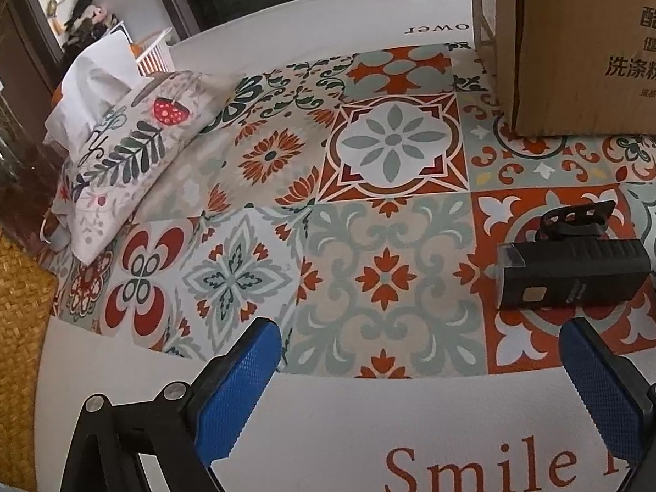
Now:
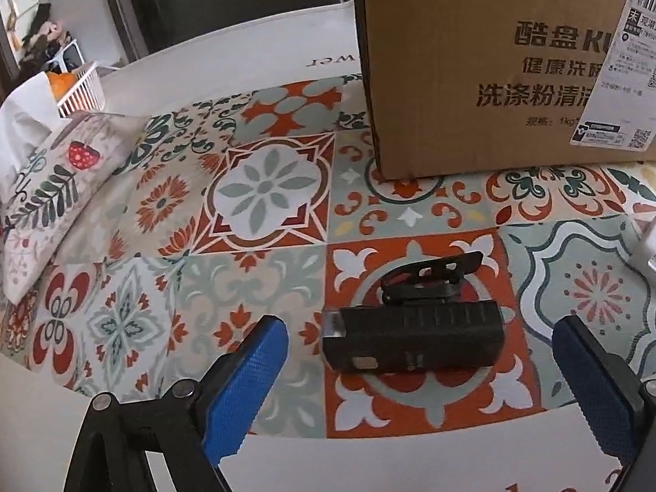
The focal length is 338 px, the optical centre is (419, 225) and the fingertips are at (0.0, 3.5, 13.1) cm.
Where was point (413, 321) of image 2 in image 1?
[579, 252]
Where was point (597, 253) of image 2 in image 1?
out of view
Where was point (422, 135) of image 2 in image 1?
[558, 97]
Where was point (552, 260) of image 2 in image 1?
out of view
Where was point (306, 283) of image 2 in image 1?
[455, 227]
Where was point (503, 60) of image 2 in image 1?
[630, 38]
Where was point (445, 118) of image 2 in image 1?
[580, 83]
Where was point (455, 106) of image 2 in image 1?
[589, 73]
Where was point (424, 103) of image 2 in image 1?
[565, 69]
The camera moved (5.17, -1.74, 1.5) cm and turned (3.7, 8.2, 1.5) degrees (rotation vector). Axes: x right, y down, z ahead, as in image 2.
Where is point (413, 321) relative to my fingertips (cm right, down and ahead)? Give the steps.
Same point in image 1: (579, 252)
Lens distortion: too large to triangulate
Estimated depth ≈ 12.5 cm
Right of the camera ≈ -0.3 cm
Down from the camera ≈ 3.7 cm
From the fingertips = (right, down, depth) - fingertips = (-0.3, 3.7, 12.5) - (0.0, 3.5, 13.1) = (-0.3, 0.2, -0.6) cm
Between the fingers? yes
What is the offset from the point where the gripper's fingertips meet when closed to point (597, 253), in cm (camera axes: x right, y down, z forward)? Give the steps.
Same point in image 1: out of view, so can't triangulate
Estimated depth ≈ 17.5 cm
Right of the camera ≈ 10.2 cm
Down from the camera ≈ 1.7 cm
From the fingertips = (right, down, depth) - fingertips = (10.2, 1.7, 17.5) - (0.0, 3.5, 13.1) = (10.2, -1.8, 4.4) cm
Between the fingers? no
